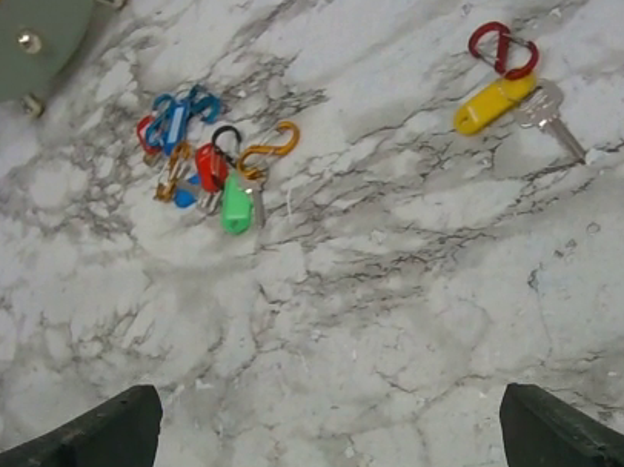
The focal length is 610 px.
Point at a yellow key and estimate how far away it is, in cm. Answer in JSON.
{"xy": [503, 94], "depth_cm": 32.2}
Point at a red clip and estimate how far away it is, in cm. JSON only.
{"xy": [494, 26], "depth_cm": 33.8}
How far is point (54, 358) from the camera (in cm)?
52.2
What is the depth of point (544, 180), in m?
0.301
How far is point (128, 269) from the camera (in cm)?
49.0
